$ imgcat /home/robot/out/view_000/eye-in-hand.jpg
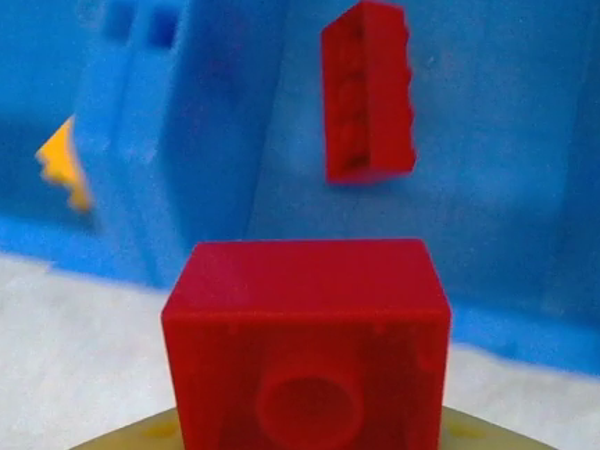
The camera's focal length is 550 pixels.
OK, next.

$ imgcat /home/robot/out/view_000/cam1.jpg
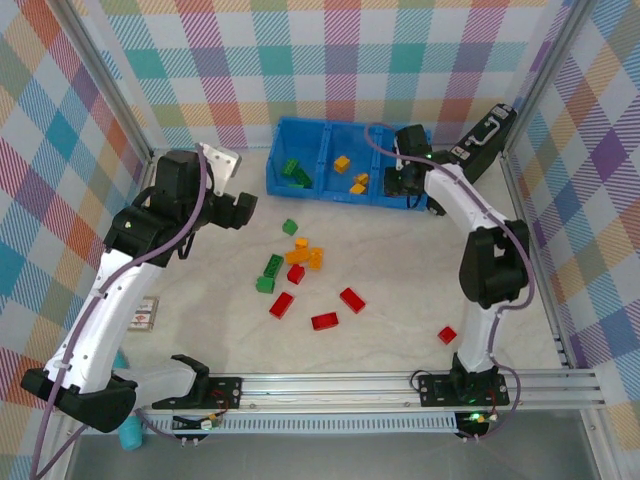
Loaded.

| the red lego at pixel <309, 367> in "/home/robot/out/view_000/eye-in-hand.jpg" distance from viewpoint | 6 cm. |
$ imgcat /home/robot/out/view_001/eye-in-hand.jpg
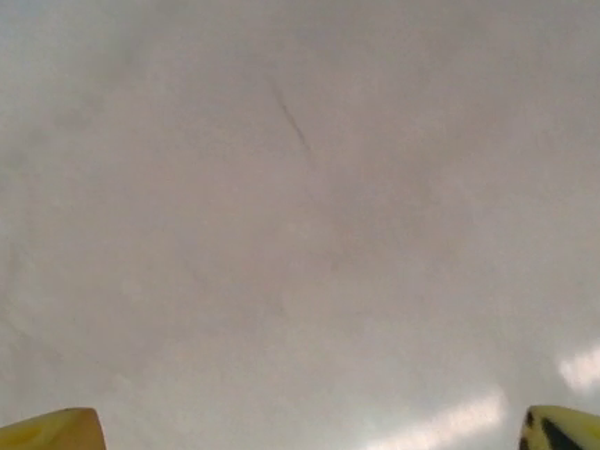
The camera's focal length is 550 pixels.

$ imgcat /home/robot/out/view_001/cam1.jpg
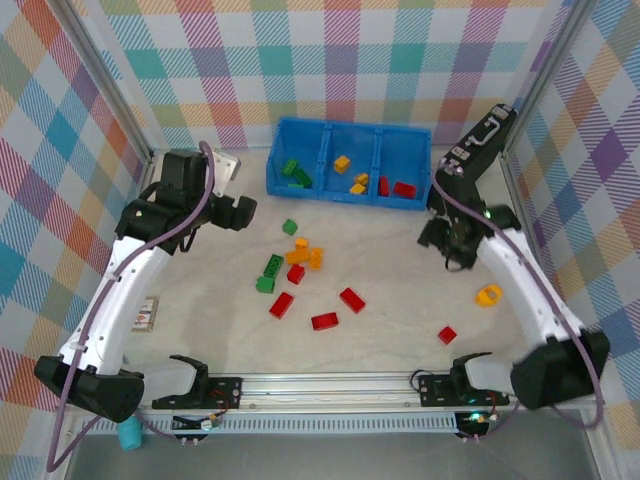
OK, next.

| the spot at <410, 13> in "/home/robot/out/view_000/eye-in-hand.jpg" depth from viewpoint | 23 cm. |
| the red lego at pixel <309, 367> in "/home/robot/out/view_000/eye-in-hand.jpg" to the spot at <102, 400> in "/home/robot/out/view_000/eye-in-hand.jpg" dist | 20 cm. |
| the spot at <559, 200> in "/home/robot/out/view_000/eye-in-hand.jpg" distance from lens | 22 cm. |
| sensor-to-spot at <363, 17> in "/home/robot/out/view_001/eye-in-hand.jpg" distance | 25 cm. |
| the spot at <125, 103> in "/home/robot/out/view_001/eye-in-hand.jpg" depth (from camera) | 27 cm. |
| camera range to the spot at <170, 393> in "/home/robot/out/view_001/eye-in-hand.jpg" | 28 cm. |
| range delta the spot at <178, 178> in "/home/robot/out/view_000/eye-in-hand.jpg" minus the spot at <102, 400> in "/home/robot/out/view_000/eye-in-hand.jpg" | -9 cm. |
